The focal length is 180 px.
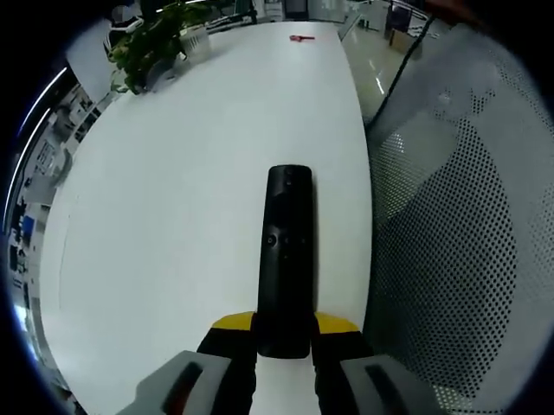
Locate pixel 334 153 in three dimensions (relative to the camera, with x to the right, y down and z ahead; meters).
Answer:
(0.049, -0.070, 0.175)

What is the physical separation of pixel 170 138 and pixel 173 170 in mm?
74

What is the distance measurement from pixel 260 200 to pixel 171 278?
0.114m

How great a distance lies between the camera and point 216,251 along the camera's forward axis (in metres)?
0.149

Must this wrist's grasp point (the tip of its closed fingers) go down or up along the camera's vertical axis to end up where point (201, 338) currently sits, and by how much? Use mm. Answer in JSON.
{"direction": "down", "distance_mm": 51}

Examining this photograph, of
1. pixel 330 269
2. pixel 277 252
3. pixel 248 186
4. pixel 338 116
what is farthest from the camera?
pixel 338 116

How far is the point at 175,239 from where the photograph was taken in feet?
0.510

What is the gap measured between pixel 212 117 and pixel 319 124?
0.501 feet

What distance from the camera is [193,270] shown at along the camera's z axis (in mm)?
144

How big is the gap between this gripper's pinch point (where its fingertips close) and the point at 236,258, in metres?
0.049

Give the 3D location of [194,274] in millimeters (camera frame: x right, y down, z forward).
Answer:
(-82, 47, 143)

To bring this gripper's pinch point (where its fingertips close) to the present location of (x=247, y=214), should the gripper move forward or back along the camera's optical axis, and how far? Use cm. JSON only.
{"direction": "forward", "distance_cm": 3.5}

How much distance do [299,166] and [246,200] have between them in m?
0.061

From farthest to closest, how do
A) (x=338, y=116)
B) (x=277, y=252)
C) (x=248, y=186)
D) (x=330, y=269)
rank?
(x=338, y=116) > (x=248, y=186) > (x=330, y=269) > (x=277, y=252)

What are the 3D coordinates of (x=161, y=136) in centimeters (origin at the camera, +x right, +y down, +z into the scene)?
(-20.0, -13.7, 21.8)

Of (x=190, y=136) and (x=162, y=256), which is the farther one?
(x=190, y=136)

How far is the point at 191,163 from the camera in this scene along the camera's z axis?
18.7cm

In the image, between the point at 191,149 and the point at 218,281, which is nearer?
the point at 218,281

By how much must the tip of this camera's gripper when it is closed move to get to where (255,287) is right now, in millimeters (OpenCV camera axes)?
(-22, 2, 13)

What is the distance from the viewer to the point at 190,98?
0.830 ft

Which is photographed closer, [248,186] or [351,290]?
[351,290]

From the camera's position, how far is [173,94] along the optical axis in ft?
0.905

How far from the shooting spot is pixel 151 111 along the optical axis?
262mm

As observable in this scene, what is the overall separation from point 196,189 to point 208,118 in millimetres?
127

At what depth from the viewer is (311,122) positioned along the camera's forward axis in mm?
196

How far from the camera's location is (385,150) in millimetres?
169

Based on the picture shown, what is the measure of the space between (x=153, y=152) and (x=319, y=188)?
0.801 feet
